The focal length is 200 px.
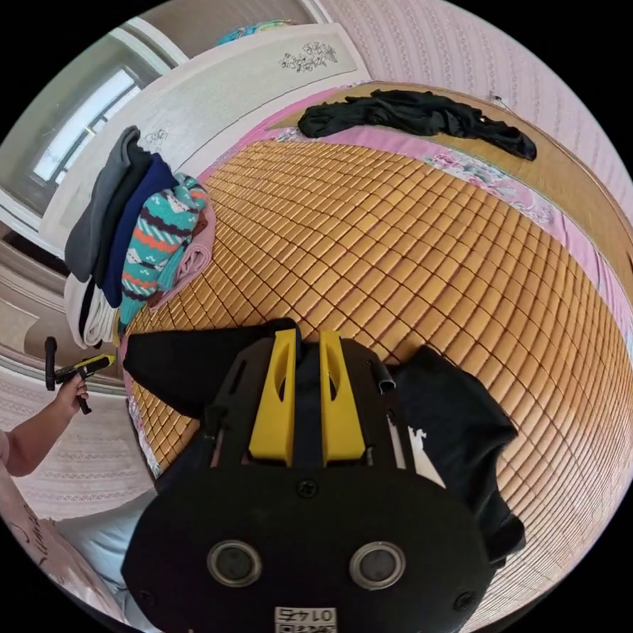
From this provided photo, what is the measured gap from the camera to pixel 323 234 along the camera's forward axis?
25.1 centimetres

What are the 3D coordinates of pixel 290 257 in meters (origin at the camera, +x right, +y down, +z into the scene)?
(-0.034, -0.077, 0.255)

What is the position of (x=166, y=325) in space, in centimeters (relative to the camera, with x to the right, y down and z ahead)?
(-27.5, 1.2, 30.4)

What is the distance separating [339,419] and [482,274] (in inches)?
8.79

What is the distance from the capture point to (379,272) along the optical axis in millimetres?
212

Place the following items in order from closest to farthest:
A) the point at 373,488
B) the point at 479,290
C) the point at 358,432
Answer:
the point at 373,488, the point at 358,432, the point at 479,290

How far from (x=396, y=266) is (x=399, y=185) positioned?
0.479ft

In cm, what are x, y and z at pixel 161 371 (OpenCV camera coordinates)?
(-26.3, 8.9, 26.6)

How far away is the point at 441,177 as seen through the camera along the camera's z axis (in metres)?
0.23

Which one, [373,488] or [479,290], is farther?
[479,290]

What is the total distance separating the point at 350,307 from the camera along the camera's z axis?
0.21m

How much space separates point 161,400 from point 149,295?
0.18 metres

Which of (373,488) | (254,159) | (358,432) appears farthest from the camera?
(254,159)

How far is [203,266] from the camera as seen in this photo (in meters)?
0.30

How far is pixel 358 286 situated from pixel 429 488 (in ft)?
0.64

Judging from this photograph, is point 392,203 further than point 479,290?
Yes

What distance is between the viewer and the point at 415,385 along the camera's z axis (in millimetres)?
159

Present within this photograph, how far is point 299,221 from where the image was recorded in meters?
0.28

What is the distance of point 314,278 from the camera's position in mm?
233

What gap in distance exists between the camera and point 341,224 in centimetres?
24.8

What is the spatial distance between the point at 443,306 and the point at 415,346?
52 millimetres

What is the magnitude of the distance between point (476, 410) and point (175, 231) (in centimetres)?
42.2

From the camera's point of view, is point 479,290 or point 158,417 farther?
point 158,417
